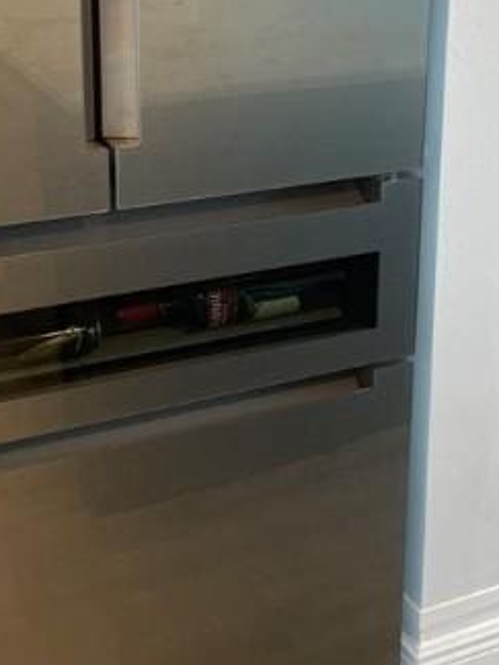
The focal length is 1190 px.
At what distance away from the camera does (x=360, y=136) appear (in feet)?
5.38

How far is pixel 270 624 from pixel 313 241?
589 mm

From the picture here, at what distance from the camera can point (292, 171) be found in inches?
63.2

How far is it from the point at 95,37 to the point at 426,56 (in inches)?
19.7

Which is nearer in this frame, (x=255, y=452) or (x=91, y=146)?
(x=91, y=146)

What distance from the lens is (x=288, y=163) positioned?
1.60 m

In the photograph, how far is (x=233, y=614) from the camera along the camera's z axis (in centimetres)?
181

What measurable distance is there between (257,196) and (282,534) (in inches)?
19.9

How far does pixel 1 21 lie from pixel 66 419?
532mm

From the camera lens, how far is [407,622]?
2135 mm

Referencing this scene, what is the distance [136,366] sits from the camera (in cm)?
163

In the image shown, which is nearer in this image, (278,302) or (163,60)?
(163,60)

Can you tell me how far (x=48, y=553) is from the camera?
64.0 inches

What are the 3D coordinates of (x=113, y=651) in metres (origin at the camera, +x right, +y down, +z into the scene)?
(-0.19, 0.43, 1.73)

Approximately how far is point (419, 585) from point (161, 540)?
1.87 feet

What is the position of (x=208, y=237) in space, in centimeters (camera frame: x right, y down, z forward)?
(-5, -13, 158)

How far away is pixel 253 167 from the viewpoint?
61.9 inches

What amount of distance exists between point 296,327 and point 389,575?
0.45m

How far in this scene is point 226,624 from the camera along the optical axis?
5.93 ft

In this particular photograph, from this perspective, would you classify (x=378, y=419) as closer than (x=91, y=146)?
No

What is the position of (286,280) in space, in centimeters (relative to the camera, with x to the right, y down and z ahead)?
(5, -8, 172)
